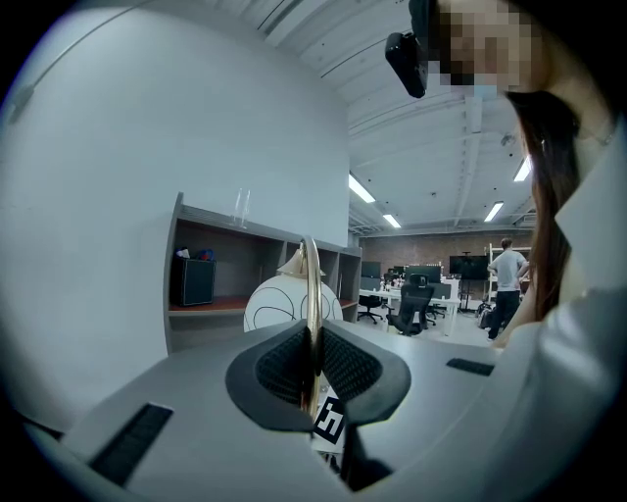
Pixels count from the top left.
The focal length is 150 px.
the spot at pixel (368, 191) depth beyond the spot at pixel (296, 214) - 65.4 in.
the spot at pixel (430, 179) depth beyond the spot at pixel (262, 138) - 64.6 in.
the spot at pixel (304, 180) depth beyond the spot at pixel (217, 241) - 11.9 in.
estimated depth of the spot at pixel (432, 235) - 164.1 in.
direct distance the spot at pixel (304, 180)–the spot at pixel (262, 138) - 11.3 in.
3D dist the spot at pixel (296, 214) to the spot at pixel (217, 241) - 14.7 in.
